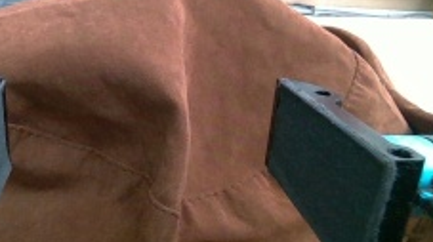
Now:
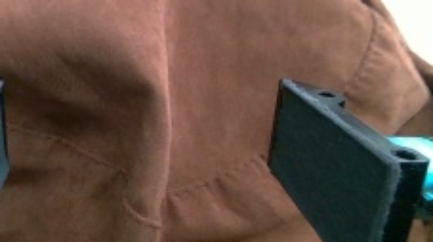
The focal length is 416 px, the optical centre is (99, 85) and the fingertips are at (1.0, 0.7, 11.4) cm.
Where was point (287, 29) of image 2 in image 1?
[284, 66]
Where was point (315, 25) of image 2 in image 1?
[308, 63]
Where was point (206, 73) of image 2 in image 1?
[216, 100]
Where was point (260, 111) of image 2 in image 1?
[261, 133]
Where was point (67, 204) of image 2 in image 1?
[96, 207]
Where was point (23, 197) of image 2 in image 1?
[57, 201]
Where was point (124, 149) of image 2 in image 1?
[149, 157]
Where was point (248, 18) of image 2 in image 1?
[252, 55]
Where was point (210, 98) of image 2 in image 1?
[219, 121]
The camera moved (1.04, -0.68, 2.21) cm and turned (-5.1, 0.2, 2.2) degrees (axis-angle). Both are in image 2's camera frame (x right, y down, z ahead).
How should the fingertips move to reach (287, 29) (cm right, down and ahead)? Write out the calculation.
Match in image 1: (284, 66)
Lens distortion: small
Without the rotation = (284, 66) rotated by (5.1, -0.2, -2.2) degrees = (282, 22)
Parallax in y = 22 - 29 = -7 px, too small to triangulate
Estimated depth ≈ 16.1 cm
Right of the camera = (x - centre x) × depth / focal length = (287 - 99) × 16.1 / 416 = 7.3 cm
Down from the camera = (y - centre y) × depth / focal length = (29 - 85) × 16.1 / 416 = -2.2 cm
From the fingertips = (right, down, depth) - fingertips = (7.3, -2.2, 16.1) - (1.0, 0.7, 11.4) = (6.3, -2.9, 4.7) cm
Is that point where the fingertips would close? no
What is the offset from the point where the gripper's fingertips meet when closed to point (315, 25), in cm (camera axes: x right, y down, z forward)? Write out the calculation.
Match in image 1: (308, 63)
Lens distortion: small
Without the rotation = (308, 63) rotated by (5.1, -0.2, -2.2) degrees = (306, 18)
Parallax in x = 306 - 315 = -9 px, too small to triangulate
Estimated depth ≈ 16.1 cm
Right of the camera = (x - centre x) × depth / focal length = (315 - 99) × 16.1 / 416 = 8.4 cm
Down from the camera = (y - centre y) × depth / focal length = (25 - 85) × 16.1 / 416 = -2.3 cm
From the fingertips = (right, down, depth) - fingertips = (8.4, -2.3, 16.1) - (1.0, 0.7, 11.4) = (7.4, -3.0, 4.7) cm
Is that point where the fingertips would close? no
